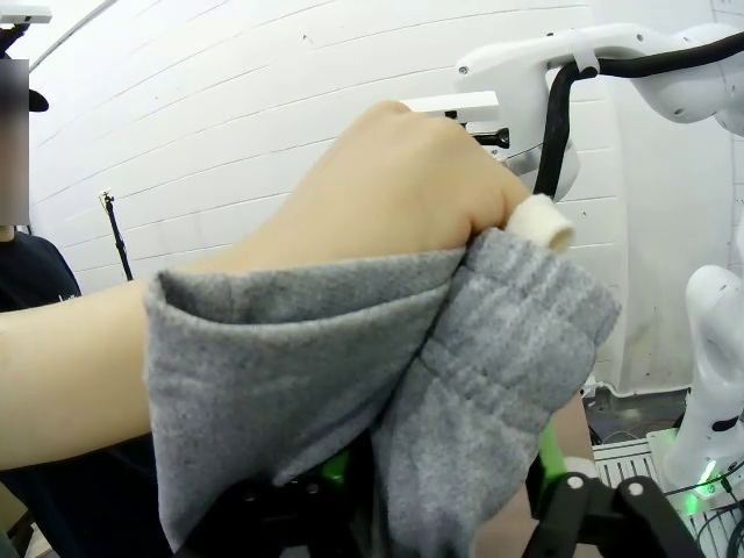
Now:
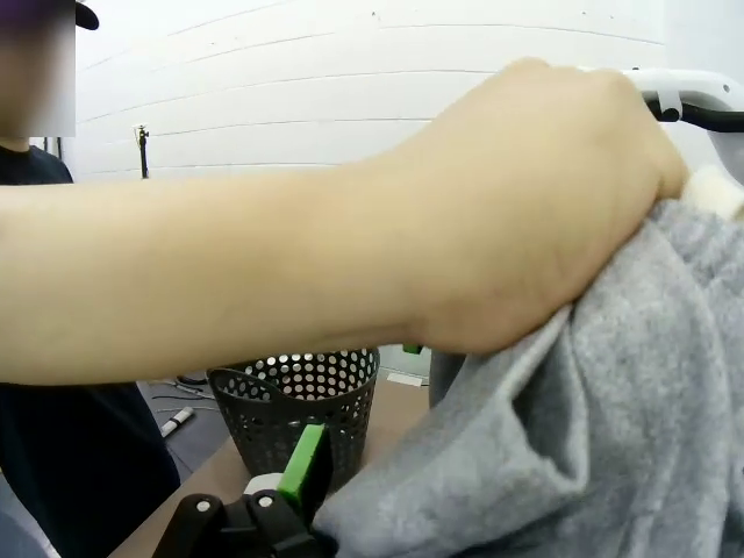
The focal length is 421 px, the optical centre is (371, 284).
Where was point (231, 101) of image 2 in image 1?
[185, 151]
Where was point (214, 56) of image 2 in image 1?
[160, 110]
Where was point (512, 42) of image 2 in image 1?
[441, 36]
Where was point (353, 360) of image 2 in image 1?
hidden
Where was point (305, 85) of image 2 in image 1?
[252, 120]
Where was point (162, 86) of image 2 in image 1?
[115, 149]
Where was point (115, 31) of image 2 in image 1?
[64, 103]
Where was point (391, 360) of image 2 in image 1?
hidden
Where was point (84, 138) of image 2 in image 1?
[50, 215]
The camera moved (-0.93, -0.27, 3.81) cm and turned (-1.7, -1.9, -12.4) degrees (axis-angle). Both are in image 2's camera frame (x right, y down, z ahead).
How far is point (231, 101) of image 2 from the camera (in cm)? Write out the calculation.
Same point in image 1: (185, 151)
Lens distortion: too large to triangulate
Estimated depth ≈ 180.3 cm
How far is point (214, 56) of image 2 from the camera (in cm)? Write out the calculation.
Same point in image 1: (160, 110)
Lens distortion: too large to triangulate
Estimated depth ≈ 175.0 cm
